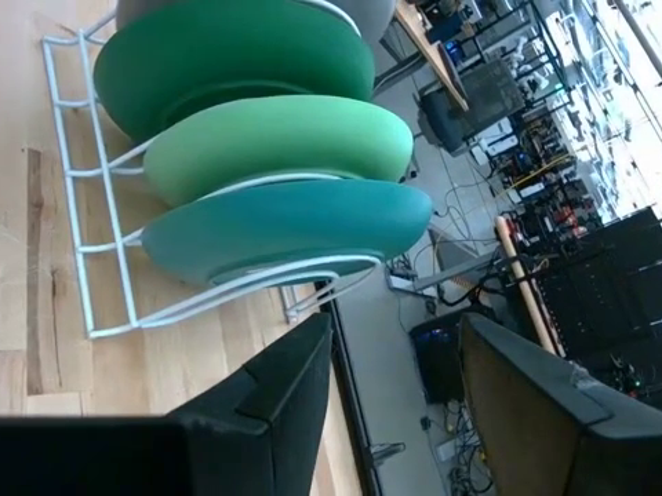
> Who's closer to the camera, the spot at pixel (25, 239) or the spot at pixel (429, 239)?
The spot at pixel (25, 239), by the look of it.
> What's the camera depth reading for the spot at pixel (134, 301), in centimetres?
Approximately 39.3 cm.
> Find the distance between the spot at pixel (410, 404) and the camera. I need it in centimetres.
It's about 236.6 cm away.
> Depth to the spot at pixel (189, 471), please. I need it in centimetres.
About 3.6 cm.
> Roughly how far is the spot at pixel (316, 166) from the spot at pixel (25, 239) in the actual scene, in centimetres?
Estimated: 22.2 cm.
> Camera distance of the spot at pixel (316, 166), in centimetres?
I'd say 33.9 cm.
